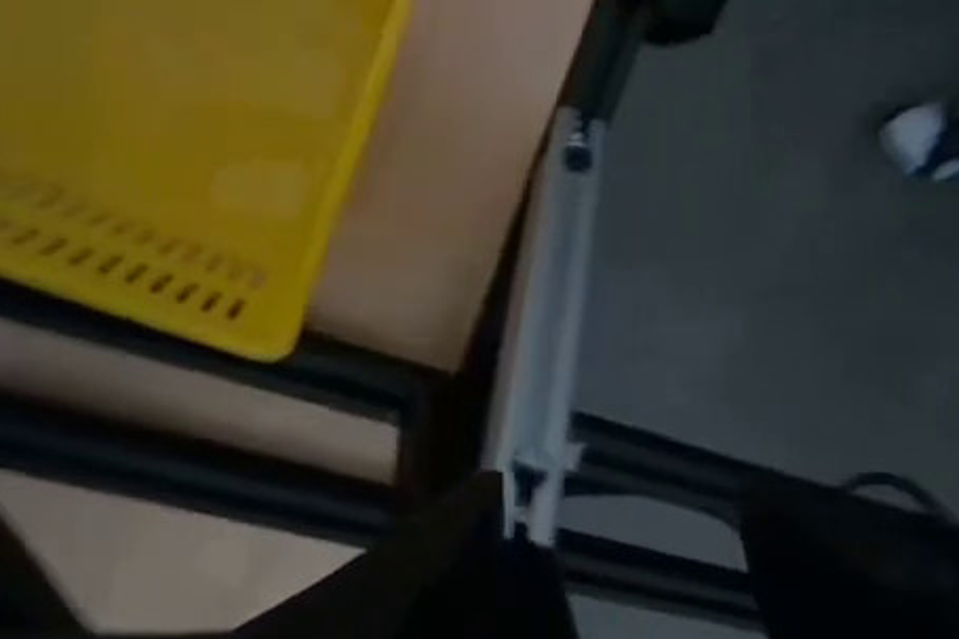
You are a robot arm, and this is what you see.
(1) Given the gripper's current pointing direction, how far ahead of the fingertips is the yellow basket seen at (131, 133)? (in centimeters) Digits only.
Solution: 14.0
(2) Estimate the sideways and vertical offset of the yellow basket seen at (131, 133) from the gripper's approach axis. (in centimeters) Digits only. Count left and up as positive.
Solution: (15.5, 5.8)
